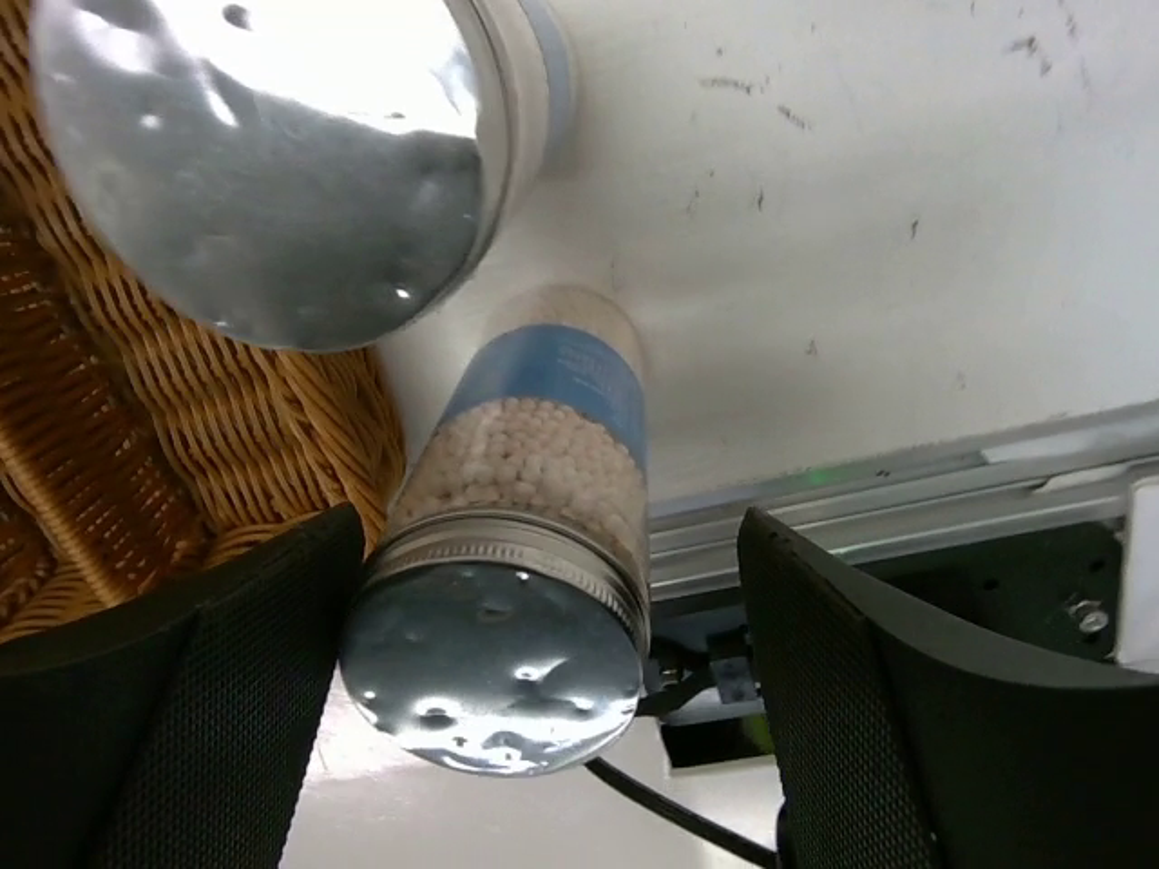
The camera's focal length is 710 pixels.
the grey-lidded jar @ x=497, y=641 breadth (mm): 50
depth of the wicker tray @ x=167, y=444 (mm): 273
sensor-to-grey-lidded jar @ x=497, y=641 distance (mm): 122
